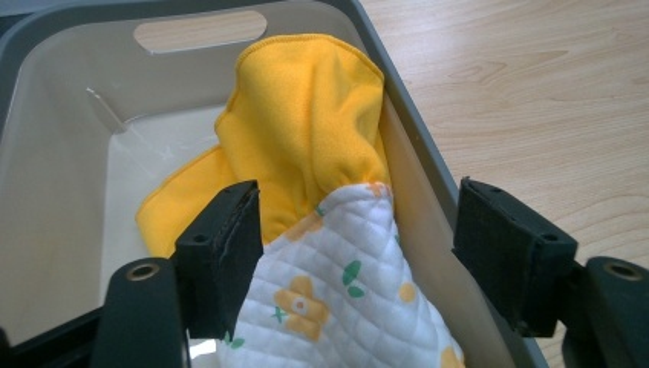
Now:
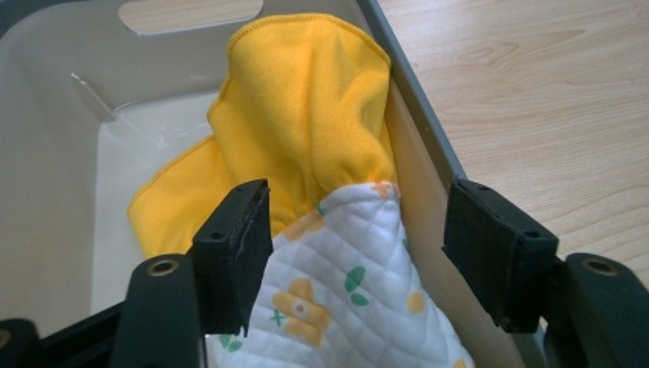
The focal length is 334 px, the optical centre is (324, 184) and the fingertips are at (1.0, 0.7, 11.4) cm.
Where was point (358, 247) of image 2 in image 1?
[354, 242]
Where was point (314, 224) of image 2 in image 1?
[314, 225]
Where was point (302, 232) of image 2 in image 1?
[302, 232]
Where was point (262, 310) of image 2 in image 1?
[264, 308]
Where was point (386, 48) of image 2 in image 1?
[380, 65]
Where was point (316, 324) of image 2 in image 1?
[315, 319]
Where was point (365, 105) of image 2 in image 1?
[360, 114]
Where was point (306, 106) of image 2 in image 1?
[307, 115]
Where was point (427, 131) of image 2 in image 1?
[418, 139]
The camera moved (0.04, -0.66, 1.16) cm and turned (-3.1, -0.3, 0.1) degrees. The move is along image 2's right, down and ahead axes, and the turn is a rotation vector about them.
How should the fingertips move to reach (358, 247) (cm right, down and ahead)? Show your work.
Same point in image 1: (354, 242)
Lens distortion: small
Without the rotation = (354, 242) rotated by (3.1, 0.3, -0.1) degrees = (356, 224)
Parallax in y = 224 - 247 = -23 px
Pixels from centre = 224 - 184 = 40 px
Depth = (focal length * move down - pixels from centre * move ahead) / parallax = (334 * (-0.66) - 40 * 1.16) / (-23) = (-220.44 - 46.4) / (-23) = -266.84 / (-23) = 11.6 cm
Right of the camera = (x - centre x) * depth / focal length = (358 - 324) * 11.6 / 334 = 1.2 cm
Down from the camera = (y - centre y) * depth / focal length = (247 - 184) * 11.6 / 334 = 2.2 cm
From the fingertips = (right, down, depth) - fingertips = (1.2, 2.2, 11.6) - (1.0, 0.7, 11.4) = (0.2, 1.5, 0.2) cm
Between the fingers? maybe
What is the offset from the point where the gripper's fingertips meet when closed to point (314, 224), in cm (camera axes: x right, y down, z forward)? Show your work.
Same point in image 1: (314, 225)
Lens distortion: small
Without the rotation = (314, 225) rotated by (3.1, 0.3, -0.1) degrees = (316, 207)
Parallax in y = 207 - 224 = -17 px
Pixels from centre = 207 - 184 = 23 px
Depth = (focal length * move down - pixels from centre * move ahead) / parallax = (334 * (-0.66) - 23 * 1.16) / (-17) = (-220.44 - 26.68) / (-17) = -247.12 / (-17) = 14.5 cm
Right of the camera = (x - centre x) * depth / focal length = (314 - 324) * 14.5 / 334 = -0.4 cm
Down from the camera = (y - centre y) * depth / focal length = (224 - 184) * 14.5 / 334 = 1.7 cm
From the fingertips = (right, down, depth) - fingertips = (-0.4, 1.7, 14.5) - (1.0, 0.7, 11.4) = (-1.4, 1.0, 3.1) cm
Between the fingers? no
